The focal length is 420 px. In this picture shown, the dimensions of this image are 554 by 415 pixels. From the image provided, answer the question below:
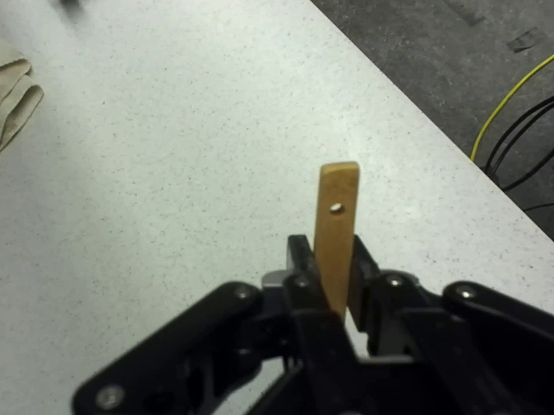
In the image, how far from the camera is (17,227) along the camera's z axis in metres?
0.375

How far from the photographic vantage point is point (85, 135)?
15.56 inches

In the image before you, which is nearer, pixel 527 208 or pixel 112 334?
pixel 112 334

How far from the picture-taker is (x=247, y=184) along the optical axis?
0.352m

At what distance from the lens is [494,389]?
0.079 meters

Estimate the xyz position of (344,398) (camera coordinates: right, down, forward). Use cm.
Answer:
(1.2, 3.3, 7.5)

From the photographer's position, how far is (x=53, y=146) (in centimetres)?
39.8

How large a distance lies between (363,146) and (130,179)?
204mm

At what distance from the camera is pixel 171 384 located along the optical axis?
0.087 m

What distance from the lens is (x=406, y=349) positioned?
10.1 cm

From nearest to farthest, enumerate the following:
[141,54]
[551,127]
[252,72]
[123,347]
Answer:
[123,347] < [252,72] < [141,54] < [551,127]

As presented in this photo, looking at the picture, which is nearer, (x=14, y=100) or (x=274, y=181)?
(x=274, y=181)

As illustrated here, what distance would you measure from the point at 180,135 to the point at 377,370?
12.63 inches

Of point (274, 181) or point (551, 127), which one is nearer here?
point (274, 181)

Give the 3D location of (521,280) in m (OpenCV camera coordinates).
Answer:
(0.162, 0.049, 0.297)

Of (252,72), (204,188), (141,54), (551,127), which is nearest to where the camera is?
(204,188)

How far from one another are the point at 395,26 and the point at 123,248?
4.291 feet

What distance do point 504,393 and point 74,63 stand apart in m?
0.468

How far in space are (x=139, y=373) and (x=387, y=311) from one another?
65 mm

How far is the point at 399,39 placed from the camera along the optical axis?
137.4 cm

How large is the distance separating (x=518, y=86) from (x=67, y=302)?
1.324m

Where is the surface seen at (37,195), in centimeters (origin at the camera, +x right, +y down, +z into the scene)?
(-22.6, -1.2, 38.3)

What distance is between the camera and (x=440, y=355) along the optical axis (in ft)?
0.300
